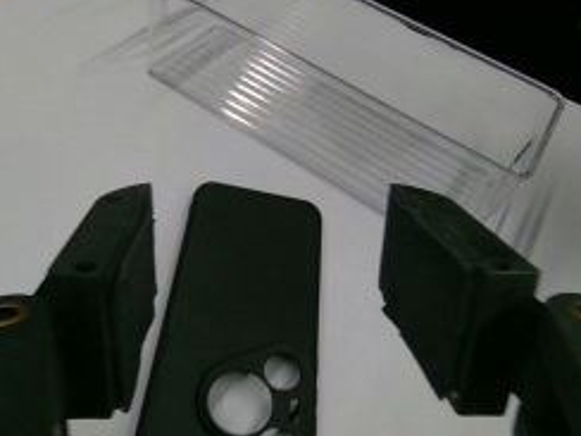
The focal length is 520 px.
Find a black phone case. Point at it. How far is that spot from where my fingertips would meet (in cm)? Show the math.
Where the fingertips would meet: pixel (284, 235), depth: about 11.2 cm
Black phone case: pixel (244, 301), depth: about 26.6 cm
Forward = object depth - fingertip depth = 26.6 - 11.2 = 15.4 cm
Right of the fingertips: about -0.7 cm
Down from the fingertips: about 3.6 cm
Total distance = sqrt(forward^2 + right^2 + down^2) = sqrt(15.4^2 + (-0.7)^2 + 3.6^2) = 15.8 cm
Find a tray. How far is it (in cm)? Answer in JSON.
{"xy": [370, 96], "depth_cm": 28.4}
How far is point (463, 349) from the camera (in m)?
0.08
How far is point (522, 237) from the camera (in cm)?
34.1
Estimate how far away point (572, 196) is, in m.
0.37
